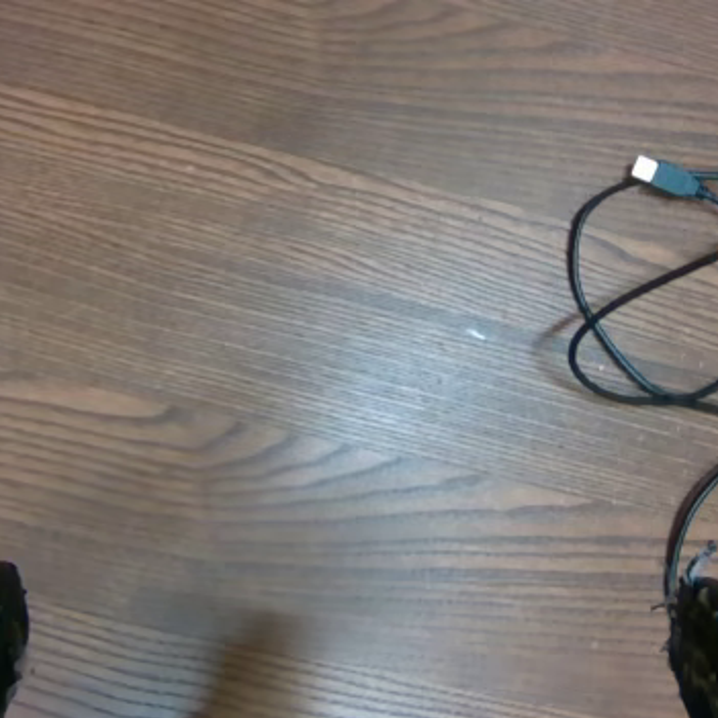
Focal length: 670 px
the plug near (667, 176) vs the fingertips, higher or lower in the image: higher
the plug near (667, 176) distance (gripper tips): 39 centimetres
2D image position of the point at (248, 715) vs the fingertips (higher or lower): lower
